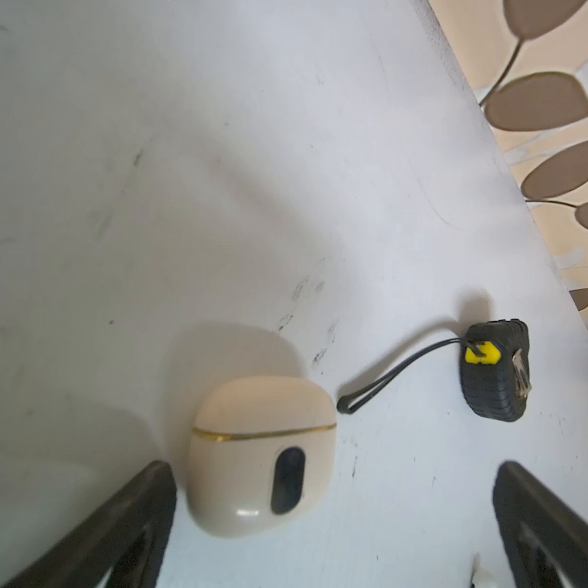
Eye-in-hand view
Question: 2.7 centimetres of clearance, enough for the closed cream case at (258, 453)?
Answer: nope

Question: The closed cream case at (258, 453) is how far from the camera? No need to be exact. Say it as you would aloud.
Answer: ten centimetres

